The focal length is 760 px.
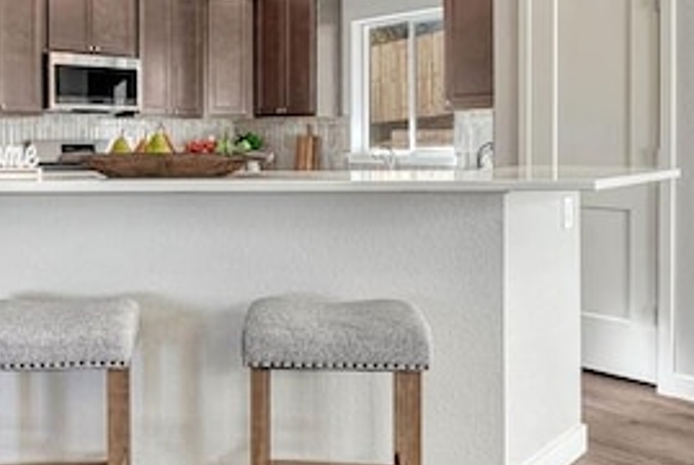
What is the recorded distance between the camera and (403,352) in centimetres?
201

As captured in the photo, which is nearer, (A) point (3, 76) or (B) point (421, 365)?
(B) point (421, 365)

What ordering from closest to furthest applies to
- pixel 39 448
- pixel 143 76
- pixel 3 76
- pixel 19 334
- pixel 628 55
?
pixel 19 334 < pixel 39 448 < pixel 628 55 < pixel 3 76 < pixel 143 76

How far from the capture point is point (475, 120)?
501 centimetres

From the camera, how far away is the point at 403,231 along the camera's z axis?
240cm

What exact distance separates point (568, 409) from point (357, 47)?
11.4 feet

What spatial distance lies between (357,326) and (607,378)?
7.59ft

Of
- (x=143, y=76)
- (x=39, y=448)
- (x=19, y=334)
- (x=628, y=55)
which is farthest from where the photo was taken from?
(x=143, y=76)

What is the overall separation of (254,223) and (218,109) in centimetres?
363

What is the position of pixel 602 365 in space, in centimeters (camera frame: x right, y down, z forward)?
(118, 61, 398)

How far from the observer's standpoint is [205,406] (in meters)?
2.40

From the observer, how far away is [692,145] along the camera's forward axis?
11.7 feet

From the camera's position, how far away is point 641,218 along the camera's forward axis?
12.3 ft

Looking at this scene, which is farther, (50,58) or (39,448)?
(50,58)

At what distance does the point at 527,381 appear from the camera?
8.64ft

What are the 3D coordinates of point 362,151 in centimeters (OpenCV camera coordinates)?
(9, -63, 573)

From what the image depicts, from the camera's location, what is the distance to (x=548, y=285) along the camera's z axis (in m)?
2.73

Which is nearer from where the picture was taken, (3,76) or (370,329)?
(370,329)

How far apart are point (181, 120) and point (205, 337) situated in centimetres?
392

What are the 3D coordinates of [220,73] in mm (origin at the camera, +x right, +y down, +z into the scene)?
(-1007, -1252, 5763)

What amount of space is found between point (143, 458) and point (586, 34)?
2807 millimetres

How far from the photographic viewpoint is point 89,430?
7.69ft

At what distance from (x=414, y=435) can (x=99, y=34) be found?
156 inches
